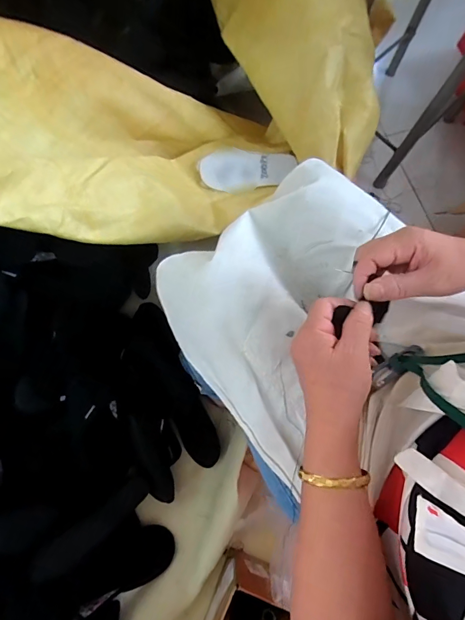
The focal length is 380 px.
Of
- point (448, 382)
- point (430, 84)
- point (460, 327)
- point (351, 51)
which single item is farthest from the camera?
point (430, 84)

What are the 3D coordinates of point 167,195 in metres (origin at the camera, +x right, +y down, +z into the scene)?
(-0.117, -0.208, 0.682)

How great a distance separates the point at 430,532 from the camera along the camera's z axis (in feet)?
0.68

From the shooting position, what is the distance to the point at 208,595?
71.9cm

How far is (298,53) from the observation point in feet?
2.13

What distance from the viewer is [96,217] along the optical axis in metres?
0.63

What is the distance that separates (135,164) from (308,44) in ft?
1.20

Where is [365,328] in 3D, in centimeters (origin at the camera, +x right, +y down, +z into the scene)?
(11.5, 1.6, 32.3)

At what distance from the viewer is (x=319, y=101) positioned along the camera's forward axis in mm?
674

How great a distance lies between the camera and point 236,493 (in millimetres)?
715

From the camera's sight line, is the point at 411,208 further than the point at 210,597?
Yes

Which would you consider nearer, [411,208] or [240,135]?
[240,135]

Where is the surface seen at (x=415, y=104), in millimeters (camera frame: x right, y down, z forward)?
(569, -640, 1169)

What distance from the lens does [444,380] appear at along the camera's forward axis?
304 mm

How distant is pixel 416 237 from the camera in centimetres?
33.6

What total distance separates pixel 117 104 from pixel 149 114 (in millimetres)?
63

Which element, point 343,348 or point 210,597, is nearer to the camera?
point 343,348

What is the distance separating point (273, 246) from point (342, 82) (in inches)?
14.55

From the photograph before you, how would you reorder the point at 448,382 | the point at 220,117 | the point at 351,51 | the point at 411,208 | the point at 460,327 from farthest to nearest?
the point at 411,208
the point at 220,117
the point at 351,51
the point at 460,327
the point at 448,382

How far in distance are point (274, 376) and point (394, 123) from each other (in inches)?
45.57

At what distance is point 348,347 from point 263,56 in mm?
617

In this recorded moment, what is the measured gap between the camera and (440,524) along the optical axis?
202 mm

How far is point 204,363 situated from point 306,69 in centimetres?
54.3
